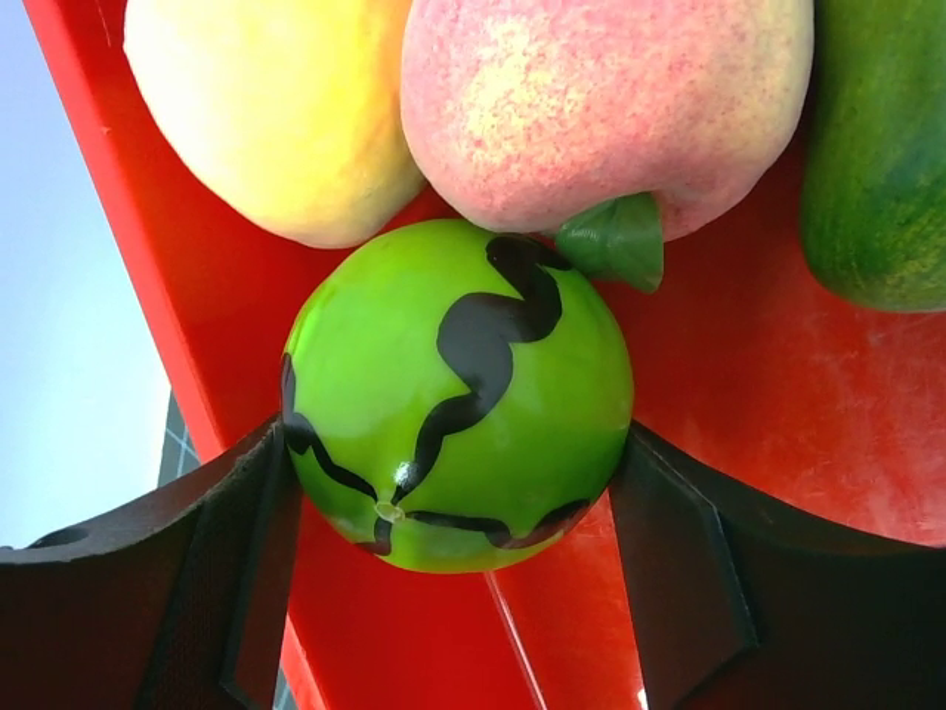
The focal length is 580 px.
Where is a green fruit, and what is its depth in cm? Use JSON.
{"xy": [458, 395], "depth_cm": 10.1}
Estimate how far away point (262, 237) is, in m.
0.17
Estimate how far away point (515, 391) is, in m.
0.10
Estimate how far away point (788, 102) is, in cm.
9.7
